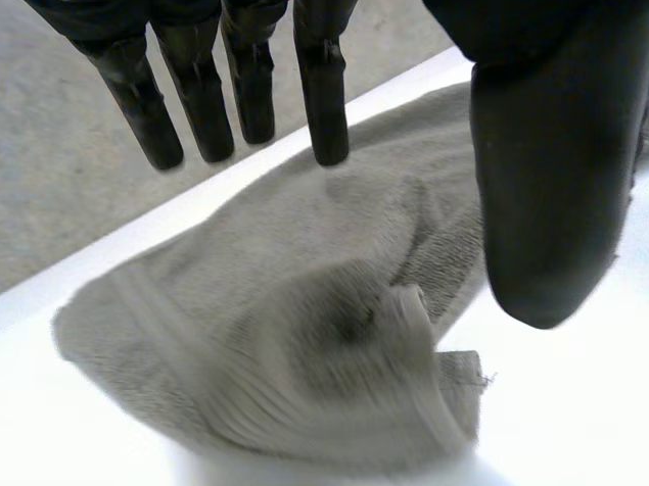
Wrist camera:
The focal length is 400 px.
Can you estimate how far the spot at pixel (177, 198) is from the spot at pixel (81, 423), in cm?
41.4 cm.
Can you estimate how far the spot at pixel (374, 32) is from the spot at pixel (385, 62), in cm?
6.4 cm.
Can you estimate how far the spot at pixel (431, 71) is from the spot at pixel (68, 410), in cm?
77.3 cm.
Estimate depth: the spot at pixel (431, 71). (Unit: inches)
30.6 in.
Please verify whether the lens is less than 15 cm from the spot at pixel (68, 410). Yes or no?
No.
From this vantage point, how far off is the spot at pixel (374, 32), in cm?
81.4 cm.
